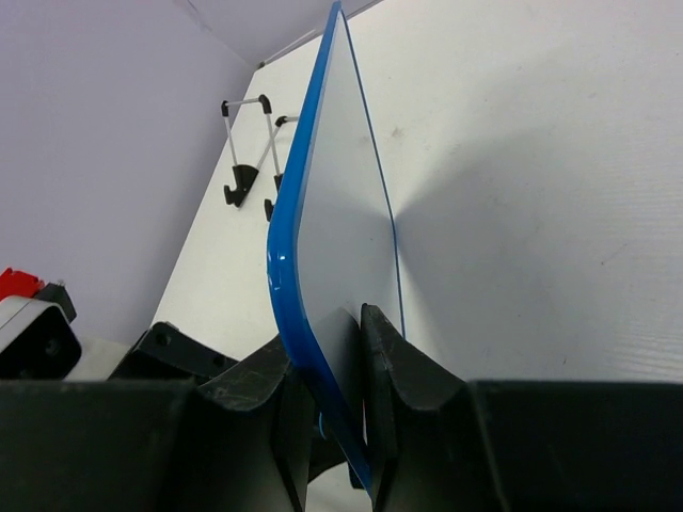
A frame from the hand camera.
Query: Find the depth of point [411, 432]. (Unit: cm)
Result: Approx. 4.6 cm
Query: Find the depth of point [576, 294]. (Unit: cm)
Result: Approx. 27.5 cm
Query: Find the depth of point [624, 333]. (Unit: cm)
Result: Approx. 24.8 cm
